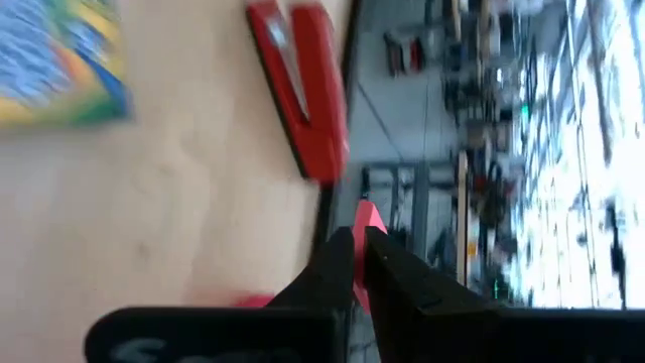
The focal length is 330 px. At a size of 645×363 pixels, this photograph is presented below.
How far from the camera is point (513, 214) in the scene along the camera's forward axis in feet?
9.701

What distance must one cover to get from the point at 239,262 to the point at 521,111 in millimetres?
3677

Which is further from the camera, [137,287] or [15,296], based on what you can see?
[137,287]

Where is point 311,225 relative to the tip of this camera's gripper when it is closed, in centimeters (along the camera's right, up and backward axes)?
(-2.5, -3.0, -26.3)

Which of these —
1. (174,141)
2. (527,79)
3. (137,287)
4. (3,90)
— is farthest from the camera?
(527,79)

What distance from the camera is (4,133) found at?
138 millimetres

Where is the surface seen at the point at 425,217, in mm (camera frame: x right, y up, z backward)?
(775, -266, -2505)

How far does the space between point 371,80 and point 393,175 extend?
2.946 feet

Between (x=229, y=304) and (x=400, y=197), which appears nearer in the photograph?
(x=229, y=304)

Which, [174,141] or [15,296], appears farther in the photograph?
[174,141]

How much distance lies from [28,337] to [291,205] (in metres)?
0.219

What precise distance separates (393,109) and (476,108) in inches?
33.74

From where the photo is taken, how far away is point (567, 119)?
304.3cm

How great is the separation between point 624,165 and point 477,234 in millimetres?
1539

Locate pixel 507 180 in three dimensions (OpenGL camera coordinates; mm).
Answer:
(1727, 15, -3073)

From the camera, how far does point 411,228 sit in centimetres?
251.2

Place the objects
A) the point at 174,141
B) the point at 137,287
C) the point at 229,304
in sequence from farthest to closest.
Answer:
the point at 229,304 → the point at 174,141 → the point at 137,287

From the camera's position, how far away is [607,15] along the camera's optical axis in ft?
9.854

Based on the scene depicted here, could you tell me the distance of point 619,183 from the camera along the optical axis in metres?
2.801

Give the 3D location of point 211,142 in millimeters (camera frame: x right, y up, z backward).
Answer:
(-84, 29, -241)

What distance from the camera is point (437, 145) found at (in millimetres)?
3561

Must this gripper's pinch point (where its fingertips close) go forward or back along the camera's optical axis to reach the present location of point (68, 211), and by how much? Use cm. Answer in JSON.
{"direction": "forward", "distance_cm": 5.0}

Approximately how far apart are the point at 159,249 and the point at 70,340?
6.1 cm

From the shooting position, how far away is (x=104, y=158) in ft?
0.570

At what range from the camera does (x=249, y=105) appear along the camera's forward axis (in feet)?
0.913

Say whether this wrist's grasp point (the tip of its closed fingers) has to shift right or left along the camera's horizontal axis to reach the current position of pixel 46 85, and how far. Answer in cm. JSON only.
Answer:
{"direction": "left", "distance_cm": 12.2}

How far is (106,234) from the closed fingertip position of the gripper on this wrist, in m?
0.145
